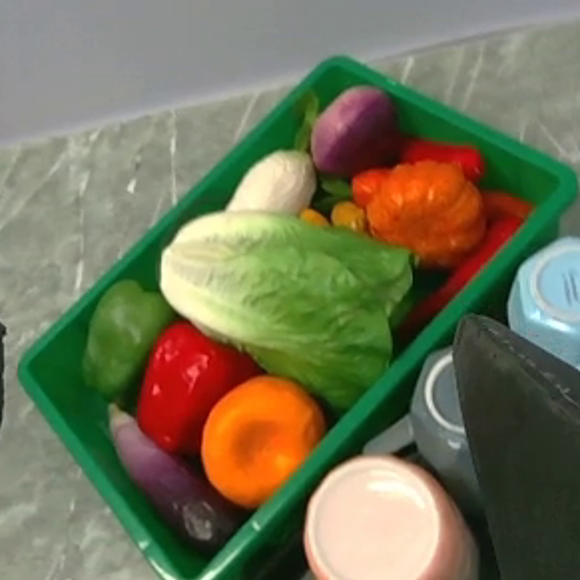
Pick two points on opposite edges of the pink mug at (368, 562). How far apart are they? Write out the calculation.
Physical size ≈ 9.5 cm
Edges: (308, 556), (476, 573)
Size in the image = √((476 - 308)² + (573 - 556)²) = 169 px
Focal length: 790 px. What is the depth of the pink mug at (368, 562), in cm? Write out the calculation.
Depth = focal length · physical size / size in the image = 790 · 9.5 / 169 = 44.4 cm
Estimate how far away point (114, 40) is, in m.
0.733
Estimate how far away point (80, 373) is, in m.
0.629
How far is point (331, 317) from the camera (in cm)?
48.6
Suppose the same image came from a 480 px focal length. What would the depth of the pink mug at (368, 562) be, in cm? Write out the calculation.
Depth = focal length · physical size / size in the image = 480 · 9.5 / 169 = 27.0 cm
